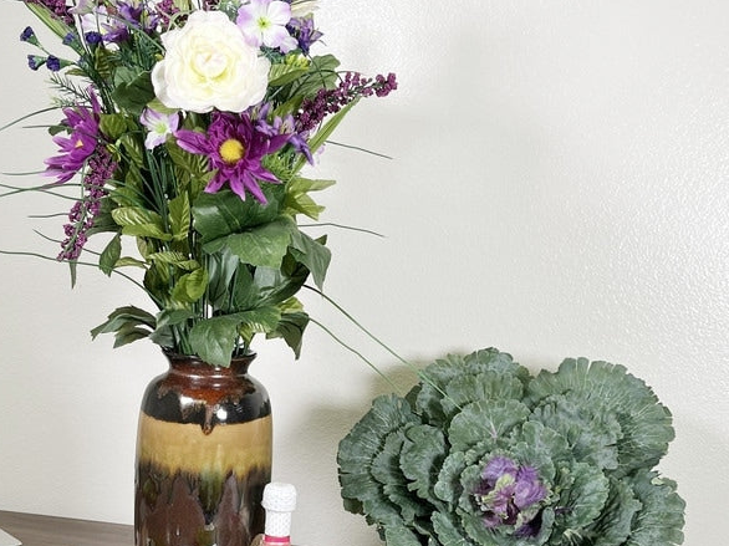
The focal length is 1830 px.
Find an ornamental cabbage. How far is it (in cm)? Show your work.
Location: (516, 483)
Edges: (340, 470), (681, 498)
Size in the image = √((681 - 340)² + (498 - 470)²) = 342 px
Physical size ≈ 33.8 cm
Distance = focal length × physical size / size in the image = 1830 × 33.8 / 342 = 180.9 cm
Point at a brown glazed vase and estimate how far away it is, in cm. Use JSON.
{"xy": [197, 500], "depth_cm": 175.9}
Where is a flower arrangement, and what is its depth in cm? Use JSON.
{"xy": [187, 110], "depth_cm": 164.6}
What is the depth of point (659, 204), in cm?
207.6
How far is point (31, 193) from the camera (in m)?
2.256
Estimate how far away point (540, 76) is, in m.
2.100
